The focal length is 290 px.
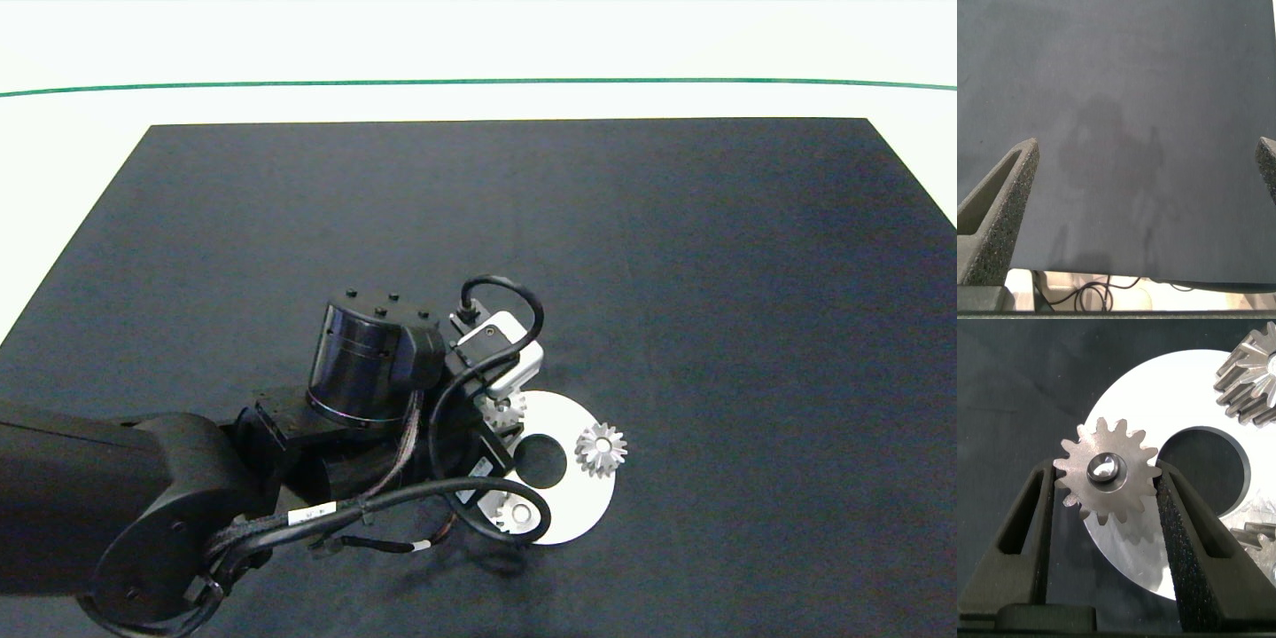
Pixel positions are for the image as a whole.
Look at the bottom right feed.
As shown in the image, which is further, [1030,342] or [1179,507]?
[1030,342]

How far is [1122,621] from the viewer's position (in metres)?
0.16

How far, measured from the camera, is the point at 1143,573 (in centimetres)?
15.8

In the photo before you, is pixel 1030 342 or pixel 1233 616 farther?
pixel 1030 342

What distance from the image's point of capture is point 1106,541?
0.16 m

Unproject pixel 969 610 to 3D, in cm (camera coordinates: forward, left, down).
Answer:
(6.0, 3.3, 3.0)

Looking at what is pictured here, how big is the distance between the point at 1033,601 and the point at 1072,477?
53 mm

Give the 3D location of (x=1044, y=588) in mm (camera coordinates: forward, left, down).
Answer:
(81, 21, 32)

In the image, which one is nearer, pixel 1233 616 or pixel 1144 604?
pixel 1233 616

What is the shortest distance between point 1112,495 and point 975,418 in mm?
107

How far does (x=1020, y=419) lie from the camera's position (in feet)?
0.54

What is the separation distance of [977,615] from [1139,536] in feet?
0.35

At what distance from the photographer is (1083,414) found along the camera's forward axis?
167 millimetres

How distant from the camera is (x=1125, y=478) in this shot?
0.11 metres

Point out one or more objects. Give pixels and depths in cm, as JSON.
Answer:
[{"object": "carrier pin", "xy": [1105, 469], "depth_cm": 12.1}, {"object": "small silvery planetary gear", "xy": [1107, 491], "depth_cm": 11.0}]

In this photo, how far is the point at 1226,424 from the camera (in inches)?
6.43

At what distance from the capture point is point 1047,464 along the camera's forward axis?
0.11m

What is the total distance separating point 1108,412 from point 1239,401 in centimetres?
6.4
